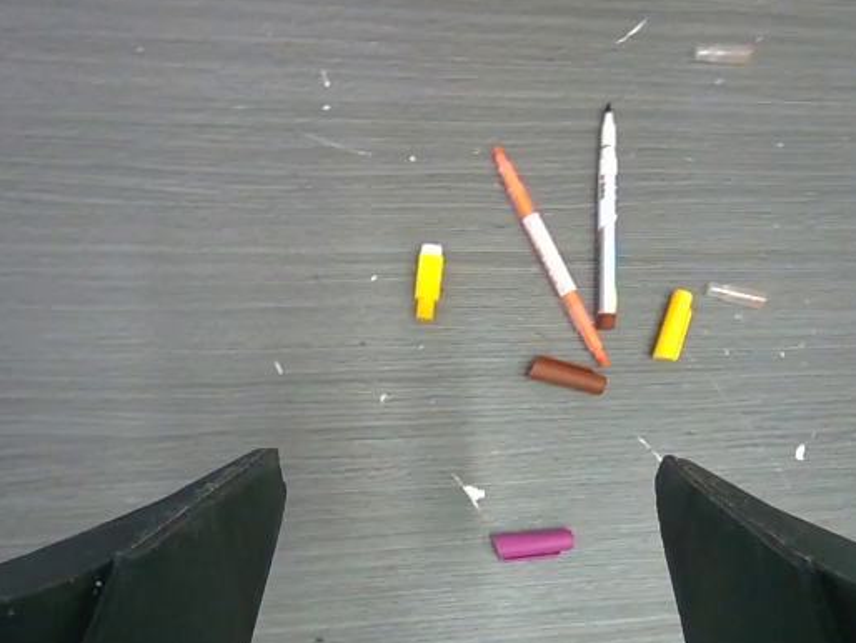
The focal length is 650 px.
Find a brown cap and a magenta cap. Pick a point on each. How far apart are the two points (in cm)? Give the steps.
Brown cap: at (567, 375), depth ~ 34.9 cm
Magenta cap: at (532, 543), depth ~ 33.6 cm
Offset in the image plane ~ 8.9 cm
Depth offset = 34.9 - 33.6 = 1.3 cm
Distance = sqrt(offset in the image plane**2 + depth offset**2) = sqrt(8.9**2 + 1.3**2) = 9.0 cm
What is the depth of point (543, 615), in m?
0.341
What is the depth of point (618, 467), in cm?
35.6
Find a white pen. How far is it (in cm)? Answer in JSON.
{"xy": [607, 214], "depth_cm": 36.6}
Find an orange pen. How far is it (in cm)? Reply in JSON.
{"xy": [548, 255], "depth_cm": 36.0}
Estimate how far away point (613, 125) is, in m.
0.377
